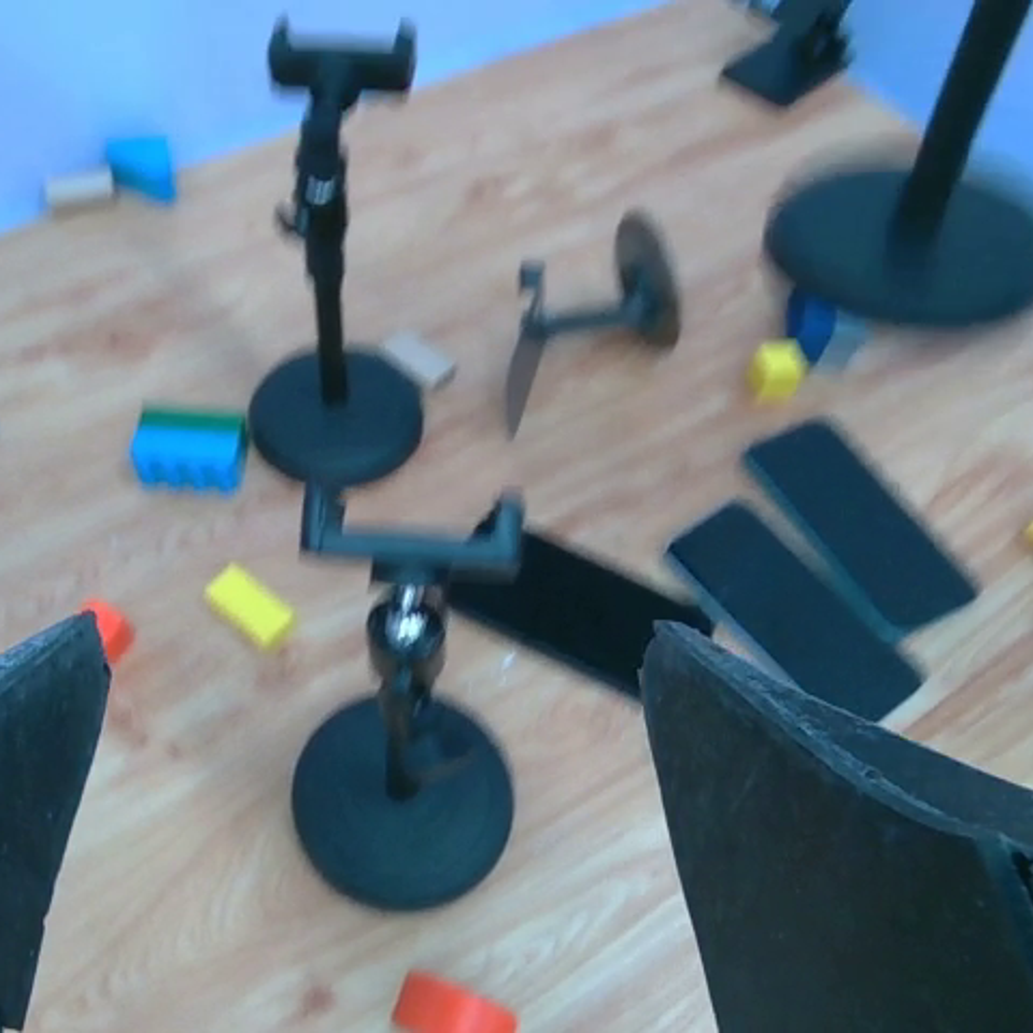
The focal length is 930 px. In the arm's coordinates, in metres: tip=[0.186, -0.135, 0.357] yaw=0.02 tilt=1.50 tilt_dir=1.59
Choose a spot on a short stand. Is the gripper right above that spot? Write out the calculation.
Short stand: pixel (414, 866)
Going straight down, the gripper lands at: (385, 980)
Gap right in the picture ≈ 0.014 m
Gap up in the picture ≈ 0.047 m
Picture right, in the arm's axes = (cos(yaw), sin(yaw)) = (cos(0.02), sin(0.02)) = (1.000, 0.020)
Picture up, in the arm's axes = (-sin(yaw), cos(yaw)) = (-0.020, 1.000)
Move = gap right × picture right + gap up × picture up = 0.014 × (1.000, 0.020) + 0.047 × (-0.020, 1.000) = (0.013, 0.047) m
New position = tip + move = (0.186, -0.135) + (0.013, 0.047) = (0.199, -0.088) m
Length of the move = √(0.013² + 0.047²) = 0.049 m
Lined up (within 0.02 m)? 0.049 ≥ 0.02, so no
